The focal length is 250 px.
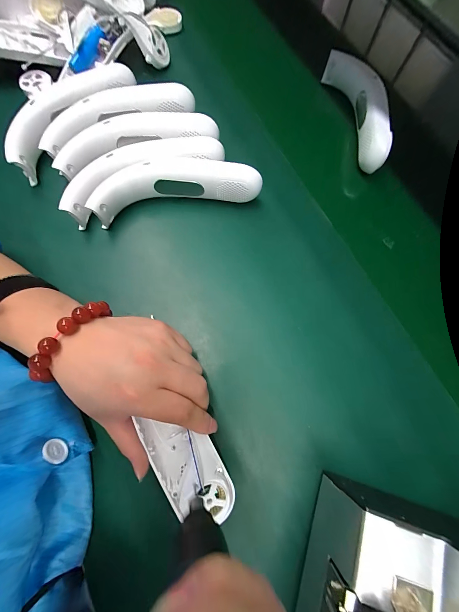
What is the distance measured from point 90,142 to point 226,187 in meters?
0.17

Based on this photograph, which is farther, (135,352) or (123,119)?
(123,119)

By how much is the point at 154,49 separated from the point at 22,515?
563 mm

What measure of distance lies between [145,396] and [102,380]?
0.03 meters

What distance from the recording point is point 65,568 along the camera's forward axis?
208 mm

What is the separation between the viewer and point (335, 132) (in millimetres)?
423

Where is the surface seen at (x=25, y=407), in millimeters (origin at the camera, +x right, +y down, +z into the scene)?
(-158, 79, 198)

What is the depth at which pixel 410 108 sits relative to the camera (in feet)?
1.50

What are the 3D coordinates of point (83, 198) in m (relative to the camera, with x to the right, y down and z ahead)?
(-0.167, -0.123, 0.290)

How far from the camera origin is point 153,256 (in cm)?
34.1

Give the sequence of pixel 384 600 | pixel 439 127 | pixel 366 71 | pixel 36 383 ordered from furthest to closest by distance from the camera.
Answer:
1. pixel 439 127
2. pixel 366 71
3. pixel 36 383
4. pixel 384 600

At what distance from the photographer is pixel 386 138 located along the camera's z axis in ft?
1.06

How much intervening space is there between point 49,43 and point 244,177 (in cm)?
36.2

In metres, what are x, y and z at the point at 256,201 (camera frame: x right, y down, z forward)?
(0.036, -0.136, 0.333)

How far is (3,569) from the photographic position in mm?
154

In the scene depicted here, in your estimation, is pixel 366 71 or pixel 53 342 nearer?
pixel 53 342

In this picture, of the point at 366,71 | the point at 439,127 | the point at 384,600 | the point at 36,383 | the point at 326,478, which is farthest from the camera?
the point at 439,127

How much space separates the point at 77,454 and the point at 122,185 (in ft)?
0.91

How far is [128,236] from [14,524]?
283 mm

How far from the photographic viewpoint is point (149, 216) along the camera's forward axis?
1.067 ft

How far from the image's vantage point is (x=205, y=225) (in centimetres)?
33.1

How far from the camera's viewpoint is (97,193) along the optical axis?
281 mm

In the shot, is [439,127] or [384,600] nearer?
[384,600]
